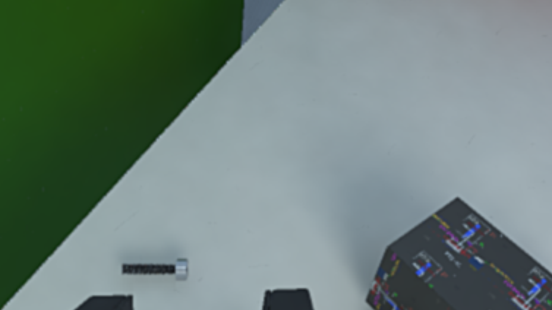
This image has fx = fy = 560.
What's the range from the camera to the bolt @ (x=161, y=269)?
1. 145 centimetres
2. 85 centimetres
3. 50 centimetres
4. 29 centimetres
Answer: 3. 50 centimetres
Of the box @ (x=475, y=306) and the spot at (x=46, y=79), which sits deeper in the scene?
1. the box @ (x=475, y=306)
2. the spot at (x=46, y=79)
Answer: 2. the spot at (x=46, y=79)
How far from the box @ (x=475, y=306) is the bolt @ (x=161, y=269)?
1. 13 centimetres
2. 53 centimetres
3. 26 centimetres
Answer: 3. 26 centimetres
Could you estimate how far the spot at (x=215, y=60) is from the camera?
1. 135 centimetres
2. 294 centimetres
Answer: 1. 135 centimetres
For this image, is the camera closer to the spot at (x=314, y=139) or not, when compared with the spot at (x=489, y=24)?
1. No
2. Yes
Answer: 2. Yes
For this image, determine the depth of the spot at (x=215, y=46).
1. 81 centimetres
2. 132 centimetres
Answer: 2. 132 centimetres
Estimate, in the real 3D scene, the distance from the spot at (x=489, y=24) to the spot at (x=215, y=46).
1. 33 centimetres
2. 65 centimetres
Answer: 2. 65 centimetres
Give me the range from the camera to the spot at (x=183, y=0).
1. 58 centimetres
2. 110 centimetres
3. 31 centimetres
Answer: 2. 110 centimetres
